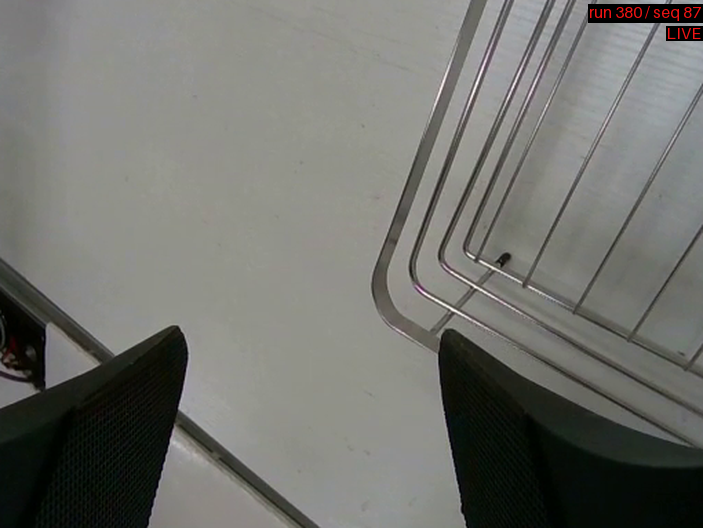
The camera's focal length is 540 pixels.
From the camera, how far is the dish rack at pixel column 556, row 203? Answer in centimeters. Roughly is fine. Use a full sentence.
Relative to the camera, the dish rack at pixel column 556, row 203 sits at a depth of 31 centimeters.
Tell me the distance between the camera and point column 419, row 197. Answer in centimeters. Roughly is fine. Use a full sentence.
Point column 419, row 197 lies at roughly 36 centimeters from the camera.
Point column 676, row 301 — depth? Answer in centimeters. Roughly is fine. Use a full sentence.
The z-distance from the camera to point column 676, row 301 is 29 centimeters.
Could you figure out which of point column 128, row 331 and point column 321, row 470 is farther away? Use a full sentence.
Of point column 128, row 331 and point column 321, row 470, the camera is farther from point column 128, row 331.
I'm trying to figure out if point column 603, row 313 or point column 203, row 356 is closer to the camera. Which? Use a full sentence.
Of the two, point column 603, row 313 and point column 203, row 356, the one nearest the camera is point column 603, row 313.
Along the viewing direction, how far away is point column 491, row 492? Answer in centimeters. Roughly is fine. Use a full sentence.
Looking through the camera, point column 491, row 492 is about 10 centimeters away.
